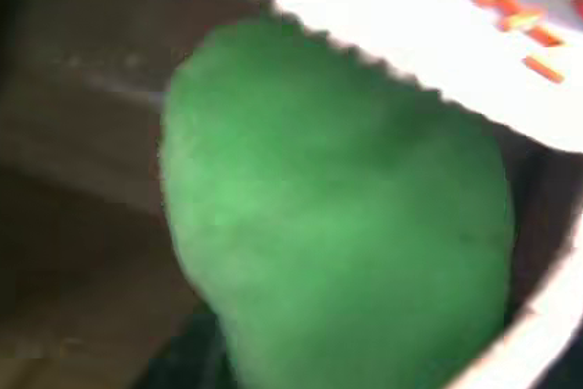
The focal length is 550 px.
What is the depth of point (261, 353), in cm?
6.9
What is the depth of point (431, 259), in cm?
6.8
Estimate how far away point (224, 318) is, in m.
0.072
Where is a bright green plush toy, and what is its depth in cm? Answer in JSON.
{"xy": [340, 275], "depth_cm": 6.6}
